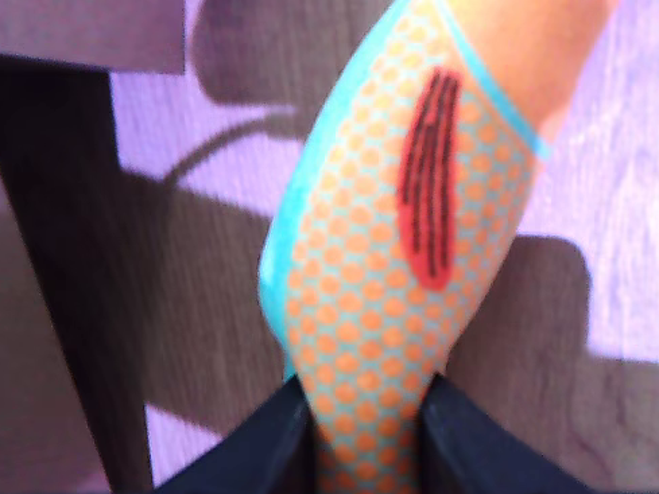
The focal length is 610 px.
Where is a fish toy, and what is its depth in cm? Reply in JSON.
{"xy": [423, 252], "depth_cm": 10.8}
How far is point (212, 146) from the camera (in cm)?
17.2
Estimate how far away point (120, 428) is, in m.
0.203
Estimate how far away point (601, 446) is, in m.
0.153
